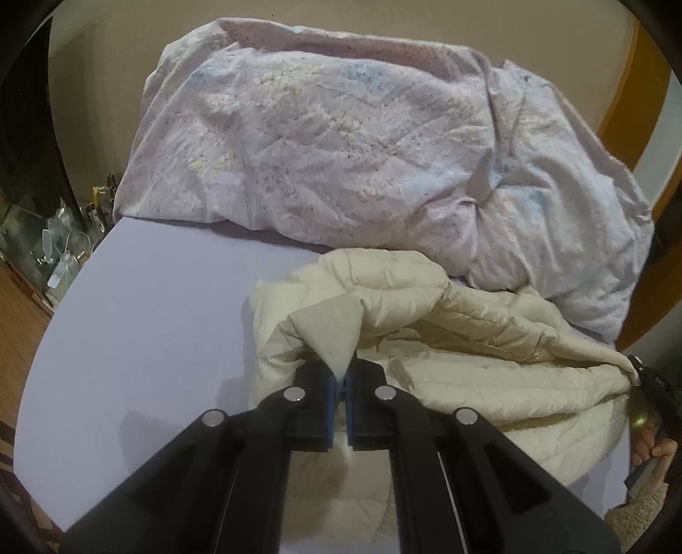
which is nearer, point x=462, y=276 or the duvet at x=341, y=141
The duvet at x=341, y=141
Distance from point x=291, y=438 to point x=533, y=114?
468 mm
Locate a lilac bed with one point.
x=149, y=320
